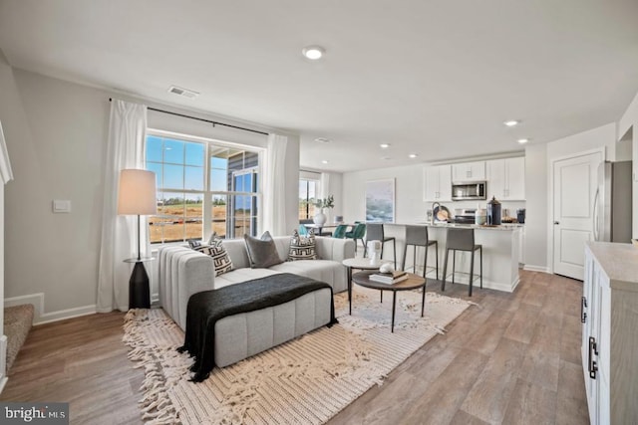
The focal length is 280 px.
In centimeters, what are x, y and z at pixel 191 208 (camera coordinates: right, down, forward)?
(-169, -5, 374)

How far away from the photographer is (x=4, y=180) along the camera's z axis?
1.77 m

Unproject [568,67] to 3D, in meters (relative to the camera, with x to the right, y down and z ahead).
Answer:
(2.14, -1.25, 2.41)

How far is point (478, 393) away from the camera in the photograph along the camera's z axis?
1.75 m

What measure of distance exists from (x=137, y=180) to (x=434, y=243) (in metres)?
4.01

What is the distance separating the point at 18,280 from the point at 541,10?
4612mm

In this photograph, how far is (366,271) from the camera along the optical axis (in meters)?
3.15

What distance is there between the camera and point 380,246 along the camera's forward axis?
10.2 ft

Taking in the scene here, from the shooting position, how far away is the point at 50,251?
2734 mm

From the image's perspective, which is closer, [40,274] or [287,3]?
[287,3]

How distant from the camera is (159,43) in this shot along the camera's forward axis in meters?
2.15

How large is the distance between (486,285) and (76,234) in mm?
5142

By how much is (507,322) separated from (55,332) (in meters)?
4.26

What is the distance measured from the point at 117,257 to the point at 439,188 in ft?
21.5

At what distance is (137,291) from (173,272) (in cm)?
75

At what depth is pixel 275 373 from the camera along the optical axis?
6.27ft

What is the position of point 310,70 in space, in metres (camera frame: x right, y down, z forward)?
(-0.08, -1.29, 2.55)

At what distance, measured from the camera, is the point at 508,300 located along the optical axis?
354cm

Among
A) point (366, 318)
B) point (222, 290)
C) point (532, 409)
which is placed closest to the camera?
point (532, 409)

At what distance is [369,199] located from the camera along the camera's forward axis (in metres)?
8.72

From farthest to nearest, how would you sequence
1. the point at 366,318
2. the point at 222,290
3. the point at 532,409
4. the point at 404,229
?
the point at 404,229, the point at 366,318, the point at 222,290, the point at 532,409

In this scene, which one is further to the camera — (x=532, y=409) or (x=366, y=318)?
(x=366, y=318)

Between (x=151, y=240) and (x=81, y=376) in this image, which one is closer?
(x=81, y=376)
